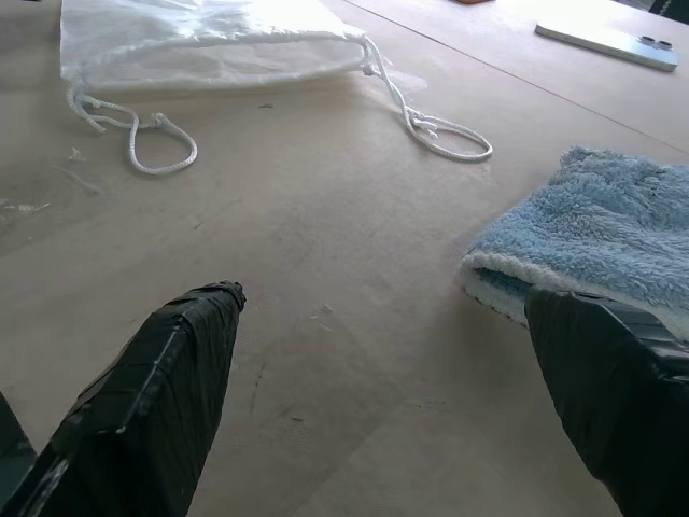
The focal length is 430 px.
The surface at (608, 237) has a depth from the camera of 7.0 inches.
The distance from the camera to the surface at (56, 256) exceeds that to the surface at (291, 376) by 0.9 inches.
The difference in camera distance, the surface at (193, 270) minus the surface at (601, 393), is 3.8 inches.
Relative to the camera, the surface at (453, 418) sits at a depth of 5.3 inches.
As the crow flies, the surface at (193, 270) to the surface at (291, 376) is 2.4 inches.
